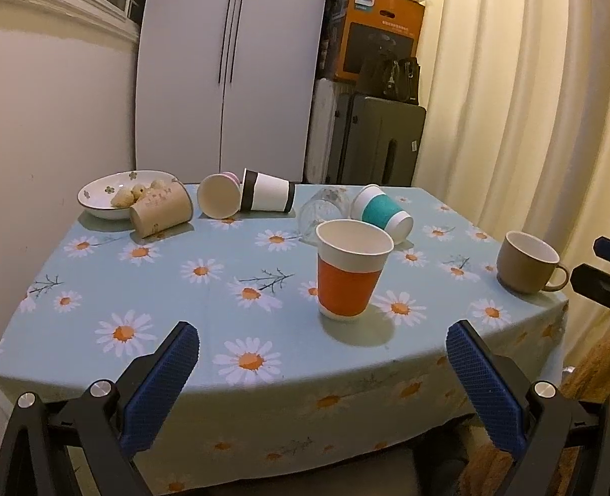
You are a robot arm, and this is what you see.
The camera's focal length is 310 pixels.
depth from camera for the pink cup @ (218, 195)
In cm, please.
49.4cm

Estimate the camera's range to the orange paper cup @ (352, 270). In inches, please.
11.2in

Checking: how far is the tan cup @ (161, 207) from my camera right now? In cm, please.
42.0cm

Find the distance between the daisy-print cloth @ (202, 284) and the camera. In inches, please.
14.0in

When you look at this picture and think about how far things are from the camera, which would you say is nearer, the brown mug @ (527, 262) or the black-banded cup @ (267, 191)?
the brown mug

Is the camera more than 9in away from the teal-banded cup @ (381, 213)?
yes

